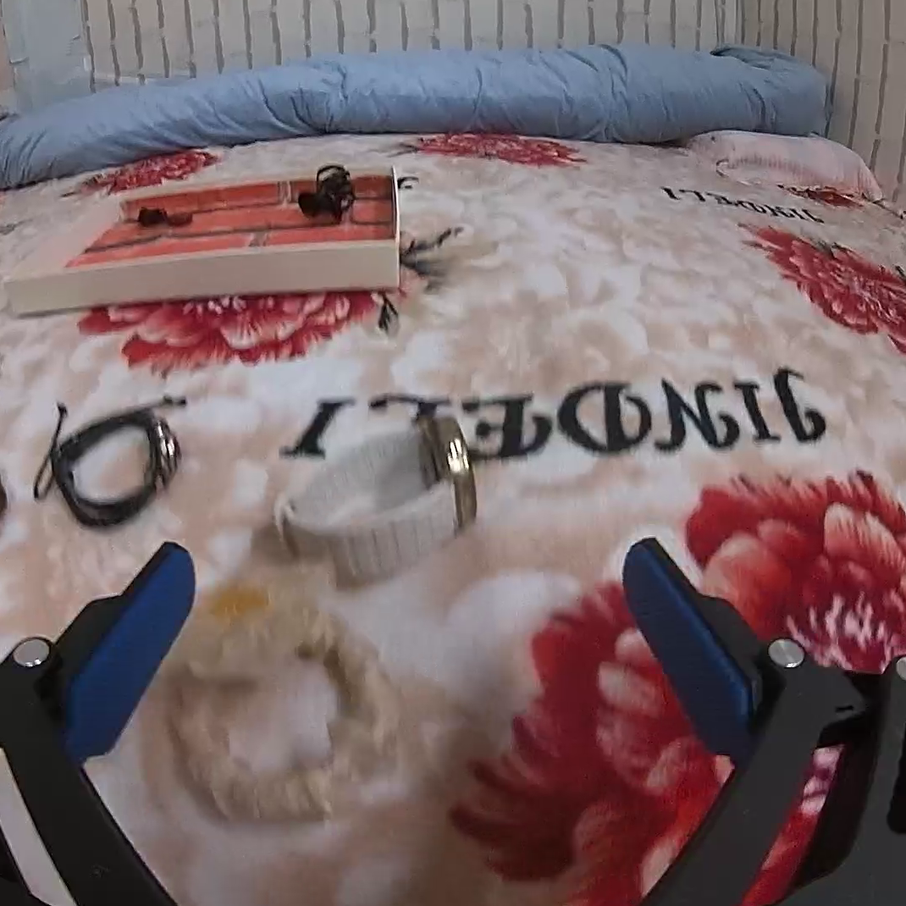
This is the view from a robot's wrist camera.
Query: Suppose someone at the camera is told the white-strap watch is rightward of the cream scrunchie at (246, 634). Were they told the truth? Return JSON.
Result: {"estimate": "yes"}
Query: Was the camera aimed too far right to have the cream scrunchie centred? Return JSON.
Result: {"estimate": "yes"}
